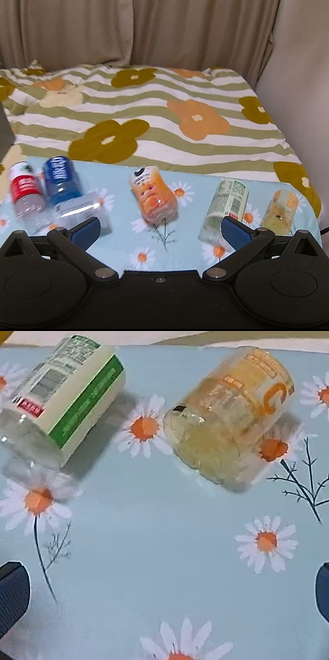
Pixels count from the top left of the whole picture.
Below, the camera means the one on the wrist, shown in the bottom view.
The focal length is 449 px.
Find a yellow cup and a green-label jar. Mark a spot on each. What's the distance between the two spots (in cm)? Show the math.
Yellow cup: pixel (232, 418), depth ≈ 27.3 cm
Green-label jar: pixel (66, 404), depth ≈ 28.7 cm
Difference across the image ≈ 10.7 cm
Depth difference = 28.7 − 27.3 = 1.4 cm
Total distance = √(difference across the image² + depth difference²) = √(10.7² + 1.4²) = 10.8 cm
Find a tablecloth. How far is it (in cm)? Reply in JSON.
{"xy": [138, 536], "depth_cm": 29.1}
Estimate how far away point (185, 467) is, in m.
0.32
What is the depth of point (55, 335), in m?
0.62
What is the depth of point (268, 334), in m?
0.51
